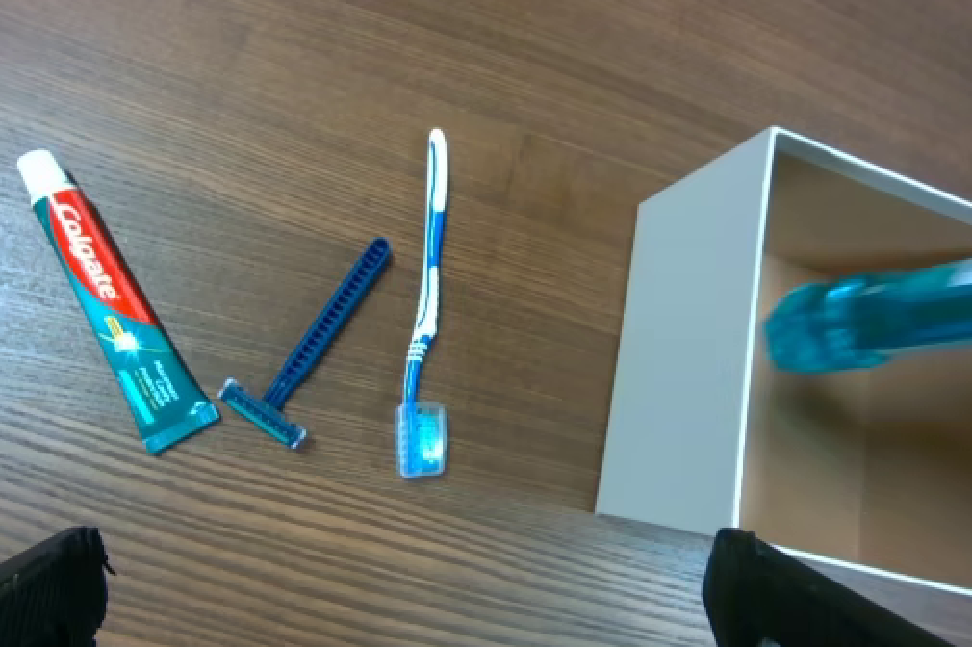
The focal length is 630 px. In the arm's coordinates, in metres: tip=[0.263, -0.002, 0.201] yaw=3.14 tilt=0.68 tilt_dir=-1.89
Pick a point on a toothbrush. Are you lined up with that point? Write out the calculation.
Toothbrush: at (418, 414)
Spot straight below the gripper: (297, 487)
Offset right in the image ~ 0.059 m
Offset up in the image ~ 0.035 m
Image right, in the arm's axes = (cos(yaw), sin(yaw)) = (cos(3.14), sin(3.14)) = (-1.000, 0.002)
Image up, in the arm's axes = (-sin(yaw), cos(yaw)) = (-0.002, -1.000)
Move = offset right * image right + offset up * image up = 0.059 * (-1.000, 0.002) + 0.035 * (-0.002, -1.000) = (-0.059, -0.035) m
Goal = tip + move = (0.263, -0.002) + (-0.059, -0.035) = (0.204, -0.037) m
Distance to move = sqrt((-0.059)**2 + (-0.035)**2) = 0.069 m
Lined up (within 0.02 m)? 0.069 >= 0.02, so no
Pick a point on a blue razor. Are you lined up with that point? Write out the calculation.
Blue razor: at (260, 411)
Spot straight below the gripper: (297, 487)
Offset right in the image ~ -0.019 m
Offset up in the image ~ 0.035 m
Image right, in the arm's axes = (cos(yaw), sin(yaw)) = (cos(3.14), sin(3.14)) = (-1.000, 0.002)
Image up, in the arm's axes = (-sin(yaw), cos(yaw)) = (-0.002, -1.000)
Move = offset right * image right + offset up * image up = -0.019 * (-1.000, 0.002) + 0.035 * (-0.002, -1.000) = (0.019, -0.035) m
Goal = tip + move = (0.263, -0.002) + (0.019, -0.035) = (0.282, -0.037) m
Distance to move = sqrt(0.019**2 + (-0.035)**2) = 0.040 m
Lined up (within 0.02 m)? 0.040 >= 0.02, so no
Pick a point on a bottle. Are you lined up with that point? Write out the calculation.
Bottle: at (845, 320)
Spot straight below the gripper: (297, 487)
Offset right in the image ~ 0.229 m
Offset up in the image ~ 0.075 m
Image right, in the arm's axes = (cos(yaw), sin(yaw)) = (cos(3.14), sin(3.14)) = (-1.000, 0.002)
Image up, in the arm's axes = (-sin(yaw), cos(yaw)) = (-0.002, -1.000)
Move = offset right * image right + offset up * image up = 0.229 * (-1.000, 0.002) + 0.075 * (-0.002, -1.000) = (-0.229, -0.075) m
Goal = tip + move = (0.263, -0.002) + (-0.229, -0.075) = (0.034, -0.077) m
Distance to move = sqrt((-0.229)**2 + (-0.075)**2) = 0.241 m
Lined up (within 0.02 m)? 0.241 >= 0.02, so no
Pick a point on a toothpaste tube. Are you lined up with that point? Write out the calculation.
Toothpaste tube: at (170, 405)
Spot straight below the gripper: (297, 487)
Offset right in the image ~ -0.059 m
Offset up in the image ~ 0.037 m
Image right, in the arm's axes = (cos(yaw), sin(yaw)) = (cos(3.14), sin(3.14)) = (-1.000, 0.002)
Image up, in the arm's axes = (-sin(yaw), cos(yaw)) = (-0.002, -1.000)
Move = offset right * image right + offset up * image up = -0.059 * (-1.000, 0.002) + 0.037 * (-0.002, -1.000) = (0.059, -0.037) m
Goal = tip + move = (0.263, -0.002) + (0.059, -0.037) = (0.322, -0.039) m
Distance to move = sqrt(0.059**2 + (-0.037)**2) = 0.070 m
Lined up (within 0.02 m)? 0.070 >= 0.02, so no
